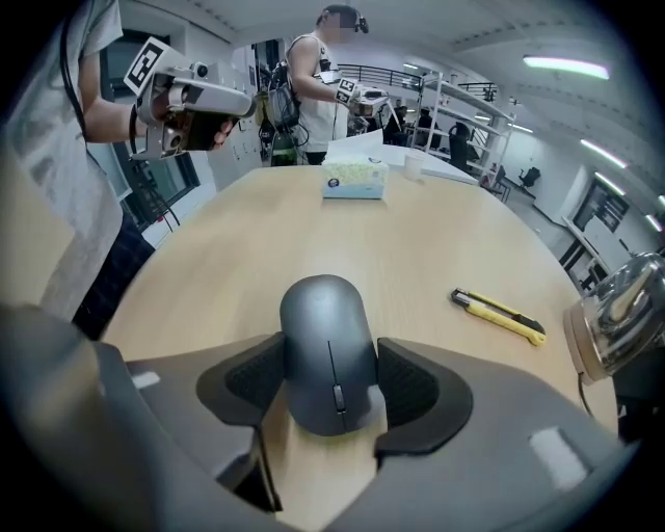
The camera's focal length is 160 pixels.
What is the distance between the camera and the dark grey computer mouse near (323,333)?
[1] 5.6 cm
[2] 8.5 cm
[2]

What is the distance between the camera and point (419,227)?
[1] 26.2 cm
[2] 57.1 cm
[1]

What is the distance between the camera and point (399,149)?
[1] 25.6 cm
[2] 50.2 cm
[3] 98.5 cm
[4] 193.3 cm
[3]

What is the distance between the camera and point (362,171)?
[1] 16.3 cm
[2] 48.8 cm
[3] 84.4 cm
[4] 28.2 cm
[4]

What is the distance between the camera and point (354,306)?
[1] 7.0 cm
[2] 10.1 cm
[2]

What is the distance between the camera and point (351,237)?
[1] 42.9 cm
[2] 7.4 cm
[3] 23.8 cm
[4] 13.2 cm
[3]

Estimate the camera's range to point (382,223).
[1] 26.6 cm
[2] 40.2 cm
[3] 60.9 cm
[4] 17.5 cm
[1]

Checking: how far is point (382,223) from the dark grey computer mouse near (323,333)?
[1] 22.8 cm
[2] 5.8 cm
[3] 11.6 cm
[1]

